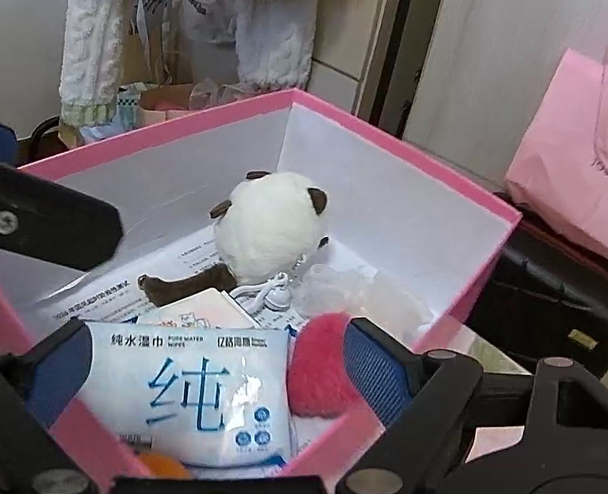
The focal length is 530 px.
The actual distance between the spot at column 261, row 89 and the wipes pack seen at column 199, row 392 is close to 104.5 cm.
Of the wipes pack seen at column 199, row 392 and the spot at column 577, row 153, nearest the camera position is the wipes pack seen at column 199, row 392.
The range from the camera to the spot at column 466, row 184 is 35.2 cm.
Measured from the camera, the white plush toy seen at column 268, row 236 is 34.6 cm away.
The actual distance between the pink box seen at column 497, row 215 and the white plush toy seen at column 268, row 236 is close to 15.3 cm.
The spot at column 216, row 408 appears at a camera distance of 25.4 cm.
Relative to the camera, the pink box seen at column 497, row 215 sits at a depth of 34.3 cm.
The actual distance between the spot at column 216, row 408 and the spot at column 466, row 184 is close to 21.8 cm.
